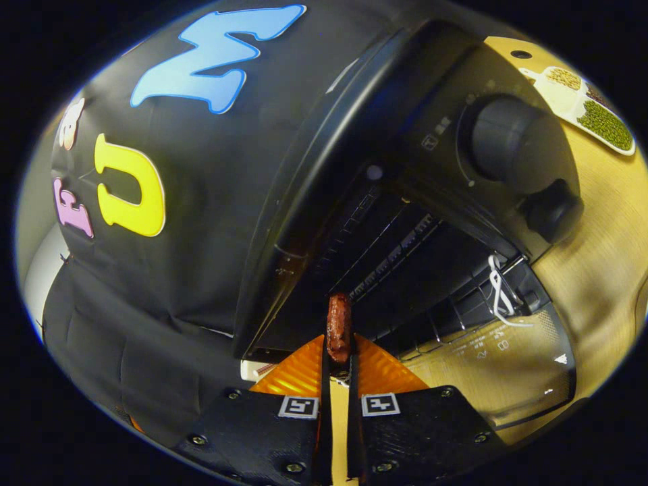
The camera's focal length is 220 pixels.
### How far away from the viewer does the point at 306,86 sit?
approximately 27.4 centimeters

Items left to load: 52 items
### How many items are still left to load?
There are 52 items left to load.

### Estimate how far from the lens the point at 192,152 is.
approximately 34.6 centimeters

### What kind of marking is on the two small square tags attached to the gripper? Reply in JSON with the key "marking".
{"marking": "black and white blocky marker pattern"}

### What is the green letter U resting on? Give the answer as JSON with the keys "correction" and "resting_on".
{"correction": "the letter U is yellow, not green", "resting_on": "a black surface"}

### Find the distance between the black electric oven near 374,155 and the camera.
approximately 5.8 centimeters

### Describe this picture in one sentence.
A gripper with orange fingers holds a reddish-brown item in front of an open black toaster oven, with colorful letters on a black surface to the left and a dish of grains or beans on a wooden surface to the right.

